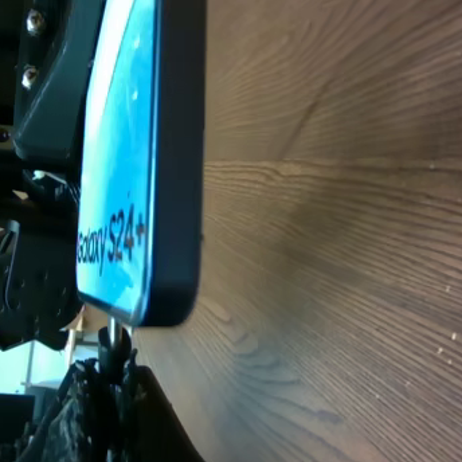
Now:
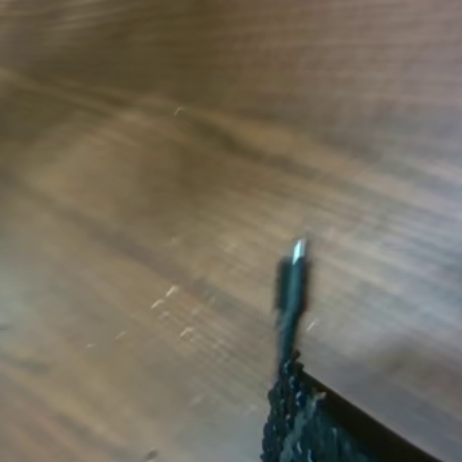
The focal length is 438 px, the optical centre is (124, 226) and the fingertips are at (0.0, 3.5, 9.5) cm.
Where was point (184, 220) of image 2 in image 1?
[456, 268]
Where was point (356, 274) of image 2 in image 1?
out of view
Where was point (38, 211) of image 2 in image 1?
[319, 276]
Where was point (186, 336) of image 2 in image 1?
out of view
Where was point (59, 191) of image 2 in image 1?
[337, 257]
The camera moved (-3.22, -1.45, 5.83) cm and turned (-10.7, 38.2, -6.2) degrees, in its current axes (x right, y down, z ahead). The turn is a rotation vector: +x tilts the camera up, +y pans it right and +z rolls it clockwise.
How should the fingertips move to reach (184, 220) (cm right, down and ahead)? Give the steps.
In image 1: (456, 268)
Lens distortion: small
Corrected for the turn = (456, 268) rotated by (10.7, -38.2, 6.2) degrees = (115, 197)
Shift in x = 115 - 184 = -69 px
Pixels from centre = 115 - 124 = -9 px
Depth = (focal length * move right - pixels from centre * move ahead) / shift = (438 * (-3.22) - (-9) * 5.83) / (-69) = (-1410.36 - (-52.47)) / (-69) = -1357.89 / (-69) = 19.7 cm
Right of the camera = (x - centre x) * depth / focal length = (184 - 124) * 19.7 / 438 = 2.7 cm
Down from the camera = (y - centre y) * depth / focal length = (220 - 226) * 19.7 / 438 = -0.3 cm
From the fingertips = (right, down, depth) - fingertips = (2.7, -0.3, 19.7) - (0.0, 3.5, 9.5) = (2.7, -3.8, 10.2) cm
Between the fingers? no
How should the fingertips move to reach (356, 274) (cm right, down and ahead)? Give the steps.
In image 1: out of view, so can't triangulate
Estimated depth: about 15.4 cm
Right of the camera = (x - centre x) * depth / focal length = (356 - 124) * 15.4 / 438 = 8.2 cm
Down from the camera = (y - centre y) * depth / focal length = (274 - 226) * 15.4 / 438 = 1.7 cm
From the fingertips = (right, down, depth) - fingertips = (8.2, 1.7, 15.4) - (0.0, 3.5, 9.5) = (8.2, -1.8, 5.9) cm
Between the fingers? no
